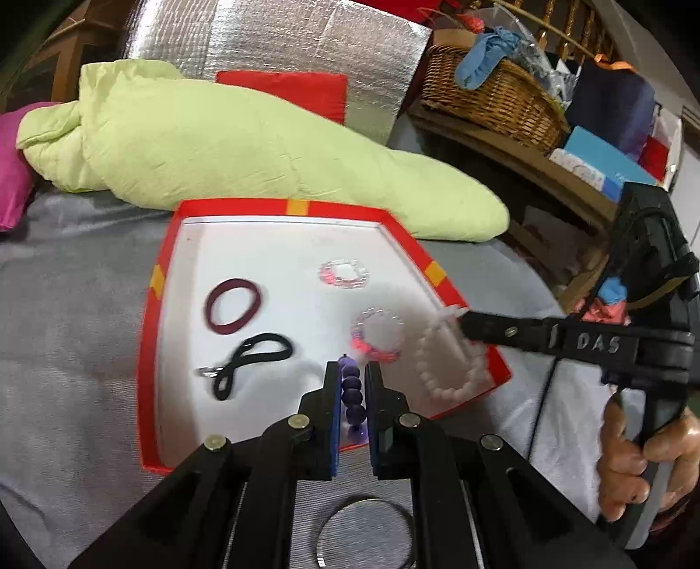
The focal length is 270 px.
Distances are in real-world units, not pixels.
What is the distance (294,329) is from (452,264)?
0.280 metres

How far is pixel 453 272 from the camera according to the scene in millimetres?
366

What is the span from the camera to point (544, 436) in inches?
7.34

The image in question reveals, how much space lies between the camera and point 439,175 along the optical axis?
15.67 inches

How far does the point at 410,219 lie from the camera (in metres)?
0.367

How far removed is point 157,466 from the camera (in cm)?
9.5

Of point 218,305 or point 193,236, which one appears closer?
point 218,305

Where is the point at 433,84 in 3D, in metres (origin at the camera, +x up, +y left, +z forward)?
(0.638, -0.247, 0.572)

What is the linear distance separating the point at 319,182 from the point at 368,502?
32.1 cm

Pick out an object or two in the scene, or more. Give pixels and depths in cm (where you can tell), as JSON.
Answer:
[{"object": "lime-green duvet", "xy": [245, 145], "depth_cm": 24.5}, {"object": "red-rimmed white tray", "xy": [151, 315], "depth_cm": 15.0}, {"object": "black hair tie", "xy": [250, 359]}, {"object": "white bead bracelet", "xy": [451, 363]}, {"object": "wicker basket", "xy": [490, 101], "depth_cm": 47.2}, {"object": "purple bead bracelet", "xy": [352, 396]}]

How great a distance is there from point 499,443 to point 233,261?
0.246 metres

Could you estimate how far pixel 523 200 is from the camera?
2.449 ft

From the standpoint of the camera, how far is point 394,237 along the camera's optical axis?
342 mm

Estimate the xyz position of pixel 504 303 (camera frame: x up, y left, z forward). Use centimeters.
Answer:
(-0.4, -22.9, 35.1)

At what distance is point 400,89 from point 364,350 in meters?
0.937

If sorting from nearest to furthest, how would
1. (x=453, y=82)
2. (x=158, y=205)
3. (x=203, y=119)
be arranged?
1. (x=203, y=119)
2. (x=158, y=205)
3. (x=453, y=82)

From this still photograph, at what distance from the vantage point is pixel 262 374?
0.168 meters

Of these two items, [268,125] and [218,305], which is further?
[268,125]
